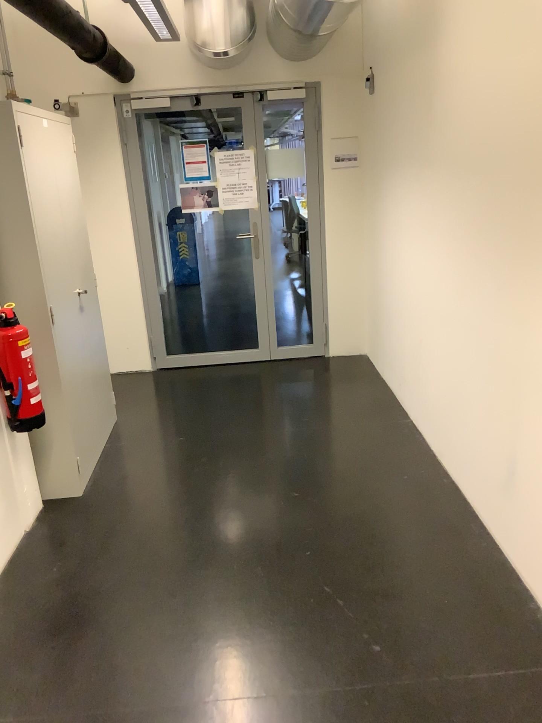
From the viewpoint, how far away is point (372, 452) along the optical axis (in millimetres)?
3355

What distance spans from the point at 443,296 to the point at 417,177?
712 mm

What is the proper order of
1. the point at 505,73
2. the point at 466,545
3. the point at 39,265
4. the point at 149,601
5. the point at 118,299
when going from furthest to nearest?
the point at 118,299, the point at 39,265, the point at 466,545, the point at 149,601, the point at 505,73

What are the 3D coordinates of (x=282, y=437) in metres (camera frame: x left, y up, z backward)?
(-0.08, -0.51, -3.62)

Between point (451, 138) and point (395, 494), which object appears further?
point (395, 494)

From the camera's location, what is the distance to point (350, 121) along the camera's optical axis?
14.3 ft

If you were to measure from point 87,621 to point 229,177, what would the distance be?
11.0 ft

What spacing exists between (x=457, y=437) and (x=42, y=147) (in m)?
2.44

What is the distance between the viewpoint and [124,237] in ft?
15.3

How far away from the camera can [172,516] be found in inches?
112

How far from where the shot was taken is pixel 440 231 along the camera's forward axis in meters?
2.92

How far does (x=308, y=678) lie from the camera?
6.30 feet

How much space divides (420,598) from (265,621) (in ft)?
1.90

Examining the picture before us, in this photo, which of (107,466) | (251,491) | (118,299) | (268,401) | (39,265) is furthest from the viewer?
(118,299)

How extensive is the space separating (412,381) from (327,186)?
1.81 meters

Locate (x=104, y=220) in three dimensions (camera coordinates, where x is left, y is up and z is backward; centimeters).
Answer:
(128, 103, -465)

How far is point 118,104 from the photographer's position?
4383 mm

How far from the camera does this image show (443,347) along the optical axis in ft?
9.82

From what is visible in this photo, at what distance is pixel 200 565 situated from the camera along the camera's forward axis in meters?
2.49

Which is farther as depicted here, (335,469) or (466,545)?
(335,469)

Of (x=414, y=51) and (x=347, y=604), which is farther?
(x=414, y=51)

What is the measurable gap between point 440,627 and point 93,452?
2160 millimetres

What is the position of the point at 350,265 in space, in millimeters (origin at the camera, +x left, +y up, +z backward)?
(-647, 710, -4840)
